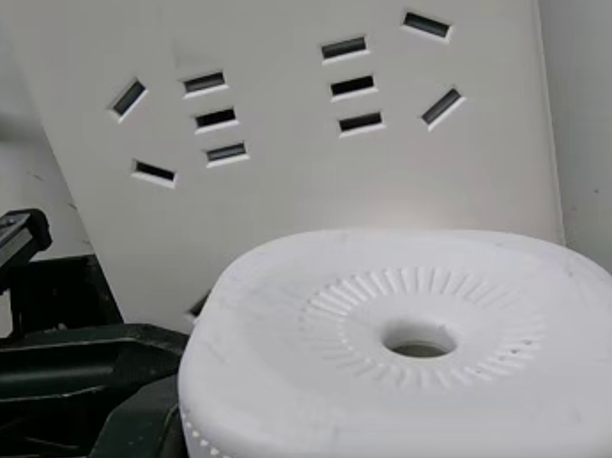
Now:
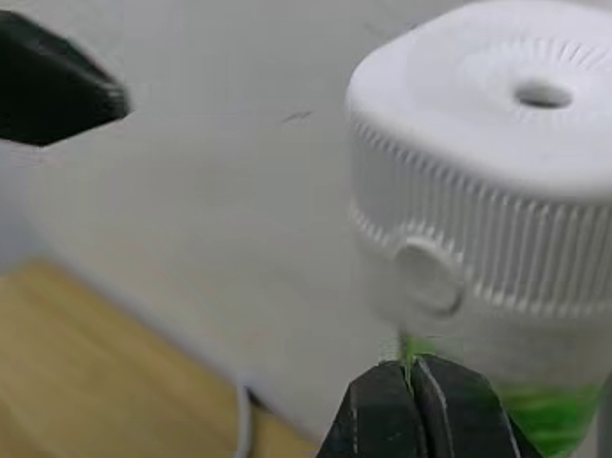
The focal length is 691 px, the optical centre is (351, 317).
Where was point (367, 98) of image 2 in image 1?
moved
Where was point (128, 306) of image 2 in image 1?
out of view
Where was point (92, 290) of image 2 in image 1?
out of view
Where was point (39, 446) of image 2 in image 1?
out of view
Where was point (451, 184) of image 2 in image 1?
moved
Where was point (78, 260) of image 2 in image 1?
out of view
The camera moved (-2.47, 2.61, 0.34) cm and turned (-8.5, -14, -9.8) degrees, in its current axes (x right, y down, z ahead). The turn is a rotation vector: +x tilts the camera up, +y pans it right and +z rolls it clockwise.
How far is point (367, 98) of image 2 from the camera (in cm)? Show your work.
Same point in image 1: it moved, so can't triangulate
Depth by eye: about 11.1 cm
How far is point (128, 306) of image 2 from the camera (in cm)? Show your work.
Same point in image 1: out of view, so can't triangulate
Depth by eye: about 53.1 cm
